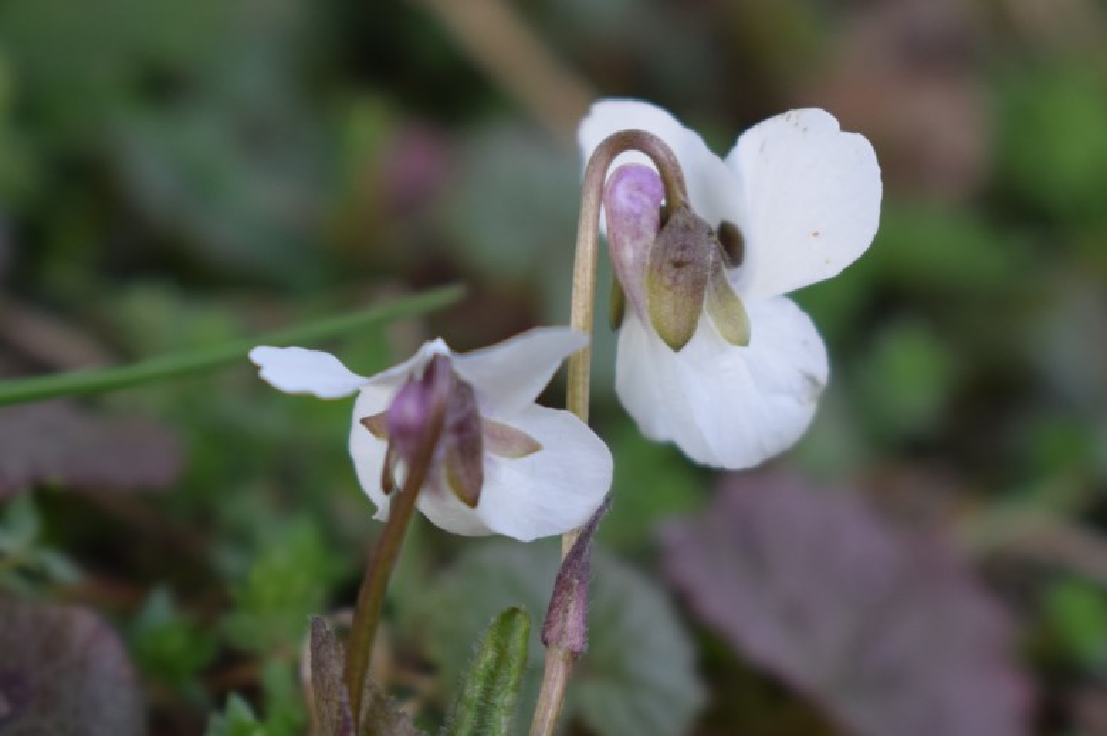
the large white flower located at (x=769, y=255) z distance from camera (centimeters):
10.2
